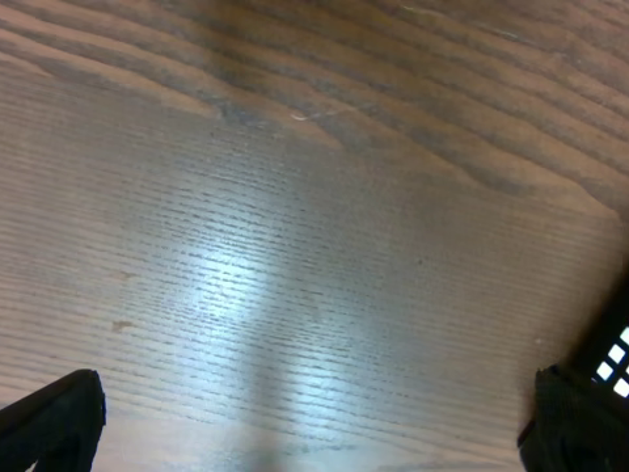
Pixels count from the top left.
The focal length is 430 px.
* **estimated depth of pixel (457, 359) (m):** 0.26
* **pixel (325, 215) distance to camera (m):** 0.22
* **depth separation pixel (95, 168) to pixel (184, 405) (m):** 0.05
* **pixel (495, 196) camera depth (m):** 0.22
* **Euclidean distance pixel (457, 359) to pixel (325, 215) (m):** 0.12
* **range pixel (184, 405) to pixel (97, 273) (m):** 0.09
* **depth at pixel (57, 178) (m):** 0.21
